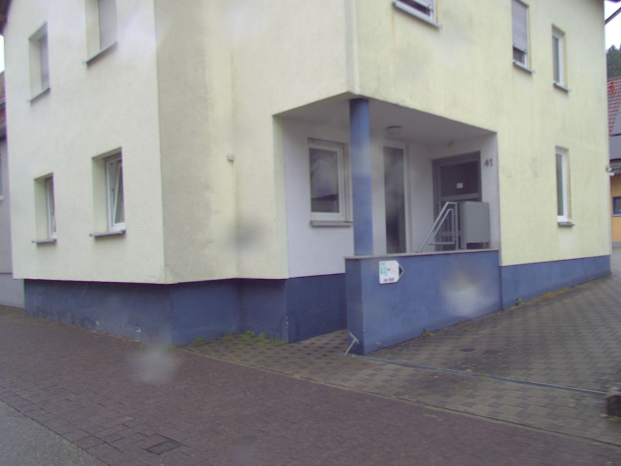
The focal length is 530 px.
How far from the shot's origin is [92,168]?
938 cm

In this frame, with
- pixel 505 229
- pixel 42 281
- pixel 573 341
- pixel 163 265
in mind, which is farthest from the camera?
pixel 42 281

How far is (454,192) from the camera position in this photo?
10.4 m

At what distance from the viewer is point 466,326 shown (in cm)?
802

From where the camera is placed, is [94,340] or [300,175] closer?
[300,175]

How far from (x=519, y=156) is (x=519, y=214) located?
1.04 m

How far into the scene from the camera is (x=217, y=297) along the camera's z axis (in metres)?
8.19

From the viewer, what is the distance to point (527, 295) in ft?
30.4

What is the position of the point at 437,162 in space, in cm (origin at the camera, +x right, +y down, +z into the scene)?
(243, -131, 997)

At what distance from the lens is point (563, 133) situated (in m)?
10.7

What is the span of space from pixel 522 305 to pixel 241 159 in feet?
17.7

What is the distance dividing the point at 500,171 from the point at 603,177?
5108mm

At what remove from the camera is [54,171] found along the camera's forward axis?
10658 millimetres

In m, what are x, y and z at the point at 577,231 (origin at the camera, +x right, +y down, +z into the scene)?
(5.79, -0.03, 10.95)

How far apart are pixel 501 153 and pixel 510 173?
431mm

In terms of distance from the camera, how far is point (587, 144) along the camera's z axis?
457 inches

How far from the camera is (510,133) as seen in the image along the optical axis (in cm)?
915

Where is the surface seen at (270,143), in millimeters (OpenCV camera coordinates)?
(-541, -1206, 7588)

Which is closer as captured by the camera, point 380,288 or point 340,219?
point 380,288

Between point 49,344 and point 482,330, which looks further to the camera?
point 49,344

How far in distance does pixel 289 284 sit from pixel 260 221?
97 centimetres

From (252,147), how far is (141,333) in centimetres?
320

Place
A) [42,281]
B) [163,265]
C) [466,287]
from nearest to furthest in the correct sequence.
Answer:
[163,265], [466,287], [42,281]
